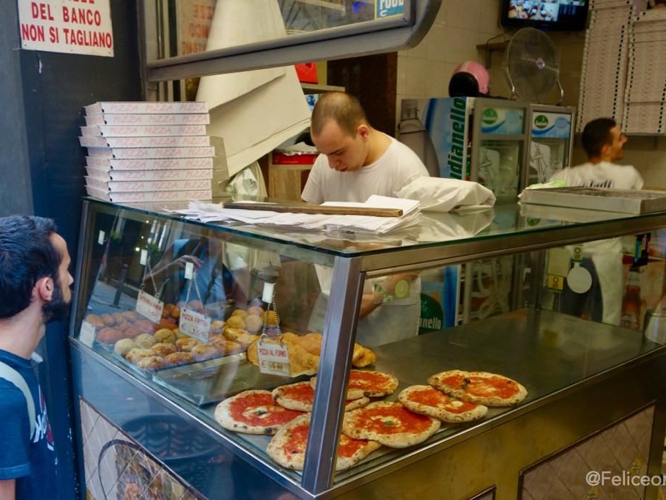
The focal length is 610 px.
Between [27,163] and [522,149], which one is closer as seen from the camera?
[27,163]

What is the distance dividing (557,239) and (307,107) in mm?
1692

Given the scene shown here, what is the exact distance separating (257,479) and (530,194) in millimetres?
1424

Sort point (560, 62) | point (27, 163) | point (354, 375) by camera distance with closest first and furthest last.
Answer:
point (354, 375), point (27, 163), point (560, 62)

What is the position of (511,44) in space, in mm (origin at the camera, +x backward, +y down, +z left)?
(-4730, -1588, -1382)

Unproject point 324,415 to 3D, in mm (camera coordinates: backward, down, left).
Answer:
(-1196, 321, 17)

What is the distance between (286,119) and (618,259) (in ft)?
5.24

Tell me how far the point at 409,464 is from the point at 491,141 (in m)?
3.83

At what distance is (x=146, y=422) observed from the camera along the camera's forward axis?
1777mm

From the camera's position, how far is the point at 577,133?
5817 mm

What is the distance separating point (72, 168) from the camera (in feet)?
7.44

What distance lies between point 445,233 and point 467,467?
0.57 metres

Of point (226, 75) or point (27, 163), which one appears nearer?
point (27, 163)

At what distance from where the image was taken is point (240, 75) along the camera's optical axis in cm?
272

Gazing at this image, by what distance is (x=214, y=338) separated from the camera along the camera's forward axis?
73.4 inches

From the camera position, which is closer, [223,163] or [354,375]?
[354,375]

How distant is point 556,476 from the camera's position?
177cm

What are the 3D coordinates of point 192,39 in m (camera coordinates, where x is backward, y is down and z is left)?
(-2.39, -0.81, 0.54)

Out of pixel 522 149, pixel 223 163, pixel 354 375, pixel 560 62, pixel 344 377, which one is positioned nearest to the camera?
pixel 344 377

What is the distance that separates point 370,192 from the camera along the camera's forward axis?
9.15 feet

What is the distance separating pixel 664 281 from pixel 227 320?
160cm

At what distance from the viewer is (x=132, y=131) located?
205 cm

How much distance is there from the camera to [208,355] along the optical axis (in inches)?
72.6
